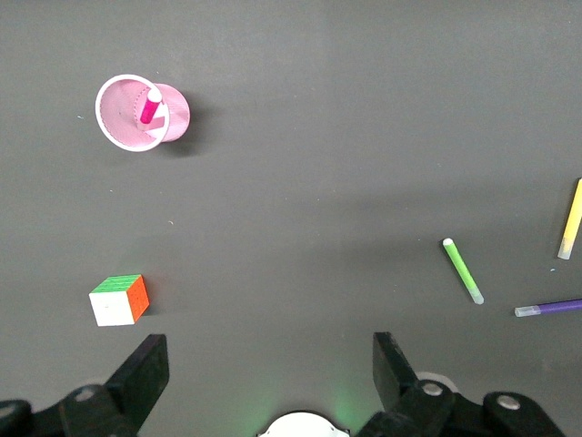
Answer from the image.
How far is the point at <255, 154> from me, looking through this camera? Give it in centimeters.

about 53.0 centimeters

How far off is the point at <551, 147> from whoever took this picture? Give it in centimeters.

about 51.4 centimeters

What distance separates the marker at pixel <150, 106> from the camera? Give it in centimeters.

about 42.4 centimeters

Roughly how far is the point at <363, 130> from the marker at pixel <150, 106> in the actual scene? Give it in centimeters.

about 29.0 centimeters

